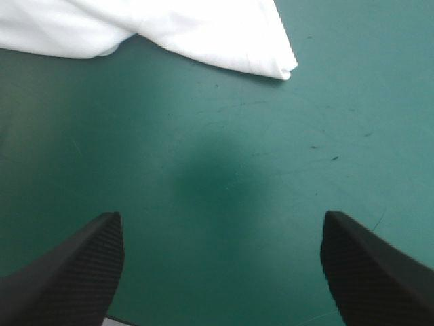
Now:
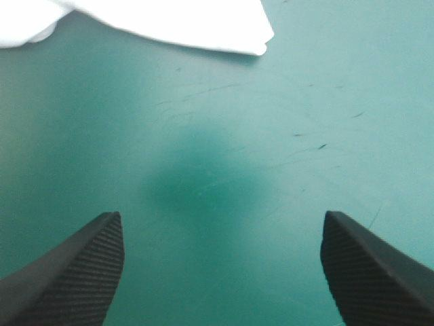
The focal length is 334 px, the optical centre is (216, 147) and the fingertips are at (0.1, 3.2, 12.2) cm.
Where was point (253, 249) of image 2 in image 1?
[266, 241]
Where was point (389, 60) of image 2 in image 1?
[397, 90]
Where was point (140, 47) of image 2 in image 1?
[185, 66]
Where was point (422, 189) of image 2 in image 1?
[423, 200]
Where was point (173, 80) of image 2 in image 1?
[211, 94]
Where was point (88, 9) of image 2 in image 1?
[147, 33]
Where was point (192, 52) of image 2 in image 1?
[229, 73]
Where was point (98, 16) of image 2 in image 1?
[155, 39]
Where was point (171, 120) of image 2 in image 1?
[205, 127]
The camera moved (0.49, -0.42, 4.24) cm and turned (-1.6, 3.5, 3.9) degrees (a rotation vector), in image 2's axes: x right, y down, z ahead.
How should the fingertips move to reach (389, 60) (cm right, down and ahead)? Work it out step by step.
Match in image 1: (397, 90)
Lens distortion: small
Corrected for the turn = (397, 90) rotated by (1.6, -3.5, -3.9) degrees = (368, 71)
Shift in x = 368 - 389 = -21 px
Pixels from centre = 368 - 216 = 152 px
Depth = (focal length · move right - pixels from centre · move ahead) / shift = (334 · 0.49 - 152 · 4.24) / (-21) = (163.66 - 644.48) / (-21) = -480.82 / (-21) = 22.9 cm
Right of the camera ≈ 11.7 cm
Down from the camera ≈ -5.9 cm
From the fingertips = (right, down, depth) - fingertips = (11.7, -5.9, 22.9) - (0.1, 3.2, 12.2) = (11.6, -9.1, 10.7) cm
Between the fingers? no
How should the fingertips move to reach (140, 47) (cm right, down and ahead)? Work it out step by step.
Match in image 1: (185, 66)
Lens distortion: small
Corrected for the turn = (185, 66) rotated by (1.6, -3.5, -3.9) degrees = (158, 58)
Shift in x = 158 - 140 = 18 px
Pixels from centre = 158 - 216 = -58 px
Depth = (focal length · move right - pixels from centre · move ahead) / shift = (334 · 0.49 - (-58) · 4.24) / 18 = (163.66 - (-245.92)) / 18 = 409.58 / 18 = 22.8 cm
Right of the camera = (x - centre x) · depth / focal length = (140 - 216) · 22.8 / 334 = -5.2 cm
Down from the camera = (y - centre y) · depth / focal length = (47 - 147) · 22.8 / 334 = -6.8 cm
From the fingertips = (right, down, depth) - fingertips = (-5.2, -6.8, 22.8) - (0.1, 3.2, 12.2) = (-5.3, -10.0, 10.6) cm
Between the fingers? no
